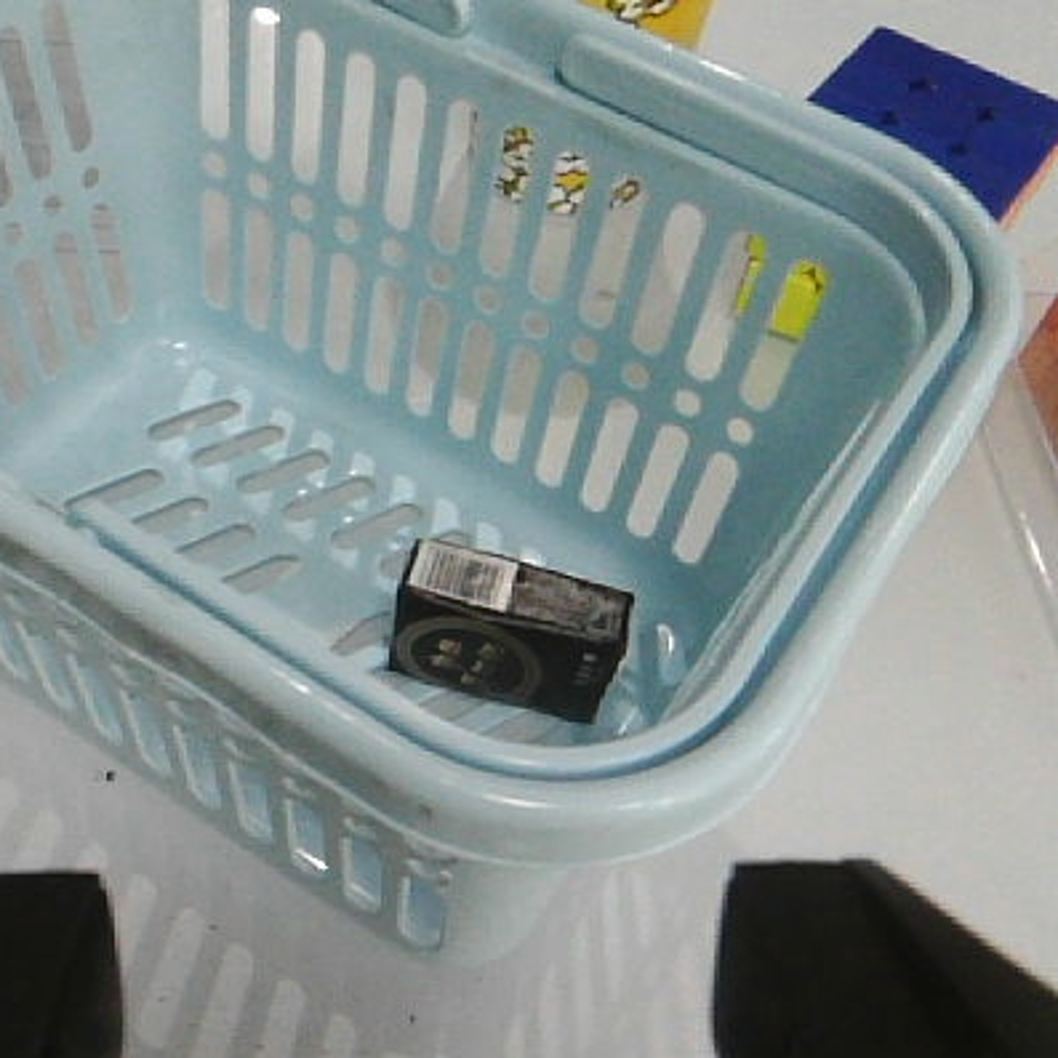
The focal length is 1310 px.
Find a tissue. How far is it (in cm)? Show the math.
Location: (513, 627)
Edge pixels: (396, 599), (619, 664)
Span in pixels = sqrt((619 - 396)**2 + (664 - 599)**2) = 232 px
Physical span ~ 7.2 cm
Distance from the camera = focal length * physical span / span in pixels = 1310 * 7.2 / 232 = 40.7 cm
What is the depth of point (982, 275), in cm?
32.0
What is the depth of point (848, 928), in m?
0.101
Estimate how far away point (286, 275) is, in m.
0.485
